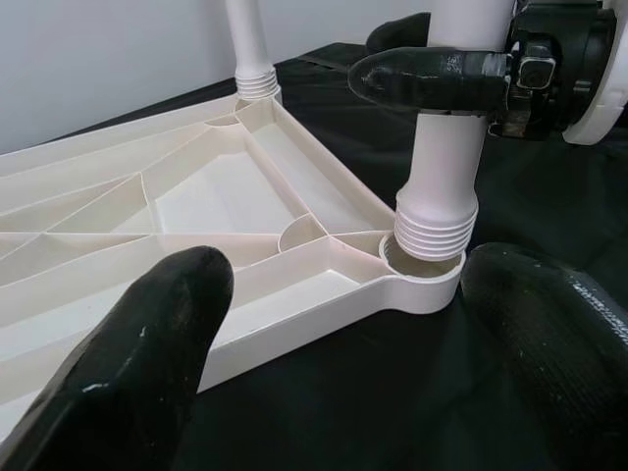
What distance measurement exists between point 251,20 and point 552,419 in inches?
16.22

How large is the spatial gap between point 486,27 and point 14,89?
44.9cm

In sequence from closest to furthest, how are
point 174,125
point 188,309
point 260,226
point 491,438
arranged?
1. point 188,309
2. point 491,438
3. point 260,226
4. point 174,125

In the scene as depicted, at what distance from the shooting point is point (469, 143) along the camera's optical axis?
0.597 feet

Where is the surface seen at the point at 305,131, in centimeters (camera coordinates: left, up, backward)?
(1.1, 9.1, -35.1)

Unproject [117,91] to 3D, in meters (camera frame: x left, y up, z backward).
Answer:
(0.233, 0.167, -0.459)

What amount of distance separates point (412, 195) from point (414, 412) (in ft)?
0.355

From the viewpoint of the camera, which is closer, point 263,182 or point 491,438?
point 491,438

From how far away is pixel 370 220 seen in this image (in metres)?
0.277

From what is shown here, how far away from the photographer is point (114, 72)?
44.8cm

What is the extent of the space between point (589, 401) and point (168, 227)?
0.924ft

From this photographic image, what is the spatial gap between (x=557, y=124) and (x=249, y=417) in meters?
0.193

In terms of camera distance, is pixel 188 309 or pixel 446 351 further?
pixel 446 351

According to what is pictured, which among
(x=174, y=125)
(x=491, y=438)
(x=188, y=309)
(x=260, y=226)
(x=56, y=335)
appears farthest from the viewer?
(x=174, y=125)

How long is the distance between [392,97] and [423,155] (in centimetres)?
5.1

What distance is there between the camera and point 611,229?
10.98 inches

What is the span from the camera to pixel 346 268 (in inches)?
9.68

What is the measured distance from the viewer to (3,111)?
39.7 cm

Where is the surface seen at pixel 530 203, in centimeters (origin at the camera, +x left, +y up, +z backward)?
(-16.6, 2.5, -31.0)

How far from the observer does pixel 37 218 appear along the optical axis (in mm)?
307

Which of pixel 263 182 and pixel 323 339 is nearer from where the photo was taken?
pixel 323 339

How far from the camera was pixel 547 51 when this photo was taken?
0.471 ft

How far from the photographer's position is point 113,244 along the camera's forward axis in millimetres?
271
